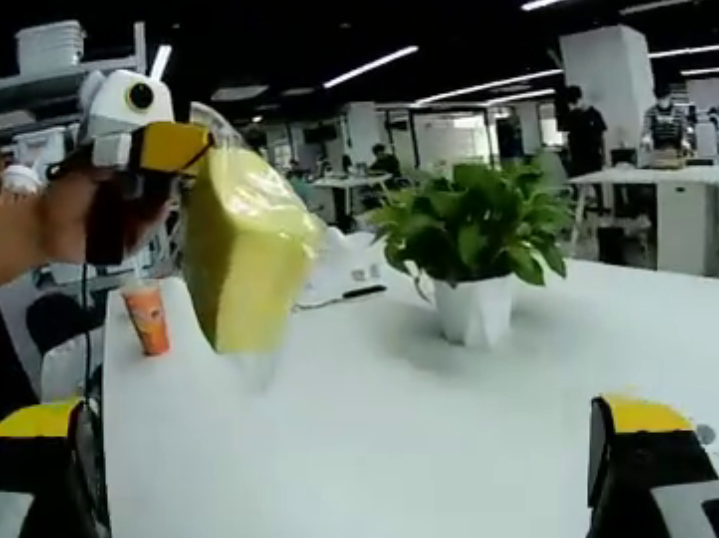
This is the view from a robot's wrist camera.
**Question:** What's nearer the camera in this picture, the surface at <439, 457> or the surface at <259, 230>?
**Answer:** The surface at <259, 230>.

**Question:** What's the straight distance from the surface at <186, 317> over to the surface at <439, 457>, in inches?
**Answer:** 32.8 inches.

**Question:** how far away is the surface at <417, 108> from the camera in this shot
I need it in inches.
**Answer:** 205.6 inches.

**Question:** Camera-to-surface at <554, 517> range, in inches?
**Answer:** 13.1 inches.

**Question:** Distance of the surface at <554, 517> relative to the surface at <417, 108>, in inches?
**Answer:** 214.9 inches.

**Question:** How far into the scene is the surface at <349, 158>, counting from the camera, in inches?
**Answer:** 216.6 inches.

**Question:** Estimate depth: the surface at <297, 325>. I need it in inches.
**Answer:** 37.2 inches.

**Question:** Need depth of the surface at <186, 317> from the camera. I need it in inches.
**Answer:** 42.2 inches.

